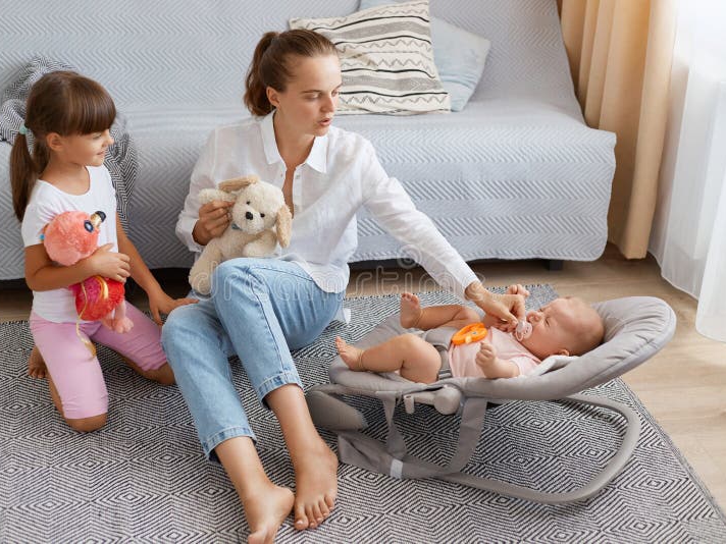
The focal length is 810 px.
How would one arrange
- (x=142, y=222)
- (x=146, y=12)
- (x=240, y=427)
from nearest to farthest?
1. (x=240, y=427)
2. (x=142, y=222)
3. (x=146, y=12)

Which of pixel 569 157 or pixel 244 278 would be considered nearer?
pixel 244 278

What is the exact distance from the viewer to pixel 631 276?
250cm

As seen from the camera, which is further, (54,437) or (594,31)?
(594,31)

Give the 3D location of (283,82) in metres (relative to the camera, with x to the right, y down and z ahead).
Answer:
(-0.17, -0.40, 1.69)

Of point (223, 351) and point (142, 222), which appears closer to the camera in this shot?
point (223, 351)

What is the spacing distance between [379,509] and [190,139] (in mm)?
1197

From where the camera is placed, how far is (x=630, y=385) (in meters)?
1.95

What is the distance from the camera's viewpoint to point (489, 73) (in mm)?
2756

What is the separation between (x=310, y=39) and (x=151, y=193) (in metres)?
0.76

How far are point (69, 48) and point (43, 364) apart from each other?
1.16 m

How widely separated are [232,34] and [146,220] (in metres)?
0.81

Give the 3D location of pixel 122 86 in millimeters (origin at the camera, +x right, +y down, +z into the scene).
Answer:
(-789, -611, 2630)

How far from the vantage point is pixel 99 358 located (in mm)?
2043

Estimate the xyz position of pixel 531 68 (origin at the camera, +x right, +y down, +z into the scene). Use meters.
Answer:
(0.57, -0.69, 2.73)

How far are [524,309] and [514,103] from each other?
113 centimetres

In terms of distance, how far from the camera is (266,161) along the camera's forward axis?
1838mm

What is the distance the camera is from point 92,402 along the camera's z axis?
173cm

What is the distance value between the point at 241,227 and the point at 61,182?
385mm

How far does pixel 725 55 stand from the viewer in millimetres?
2093

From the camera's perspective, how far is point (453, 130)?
2340mm

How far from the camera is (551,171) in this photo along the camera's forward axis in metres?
2.33

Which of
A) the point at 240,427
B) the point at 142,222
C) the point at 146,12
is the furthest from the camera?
the point at 146,12
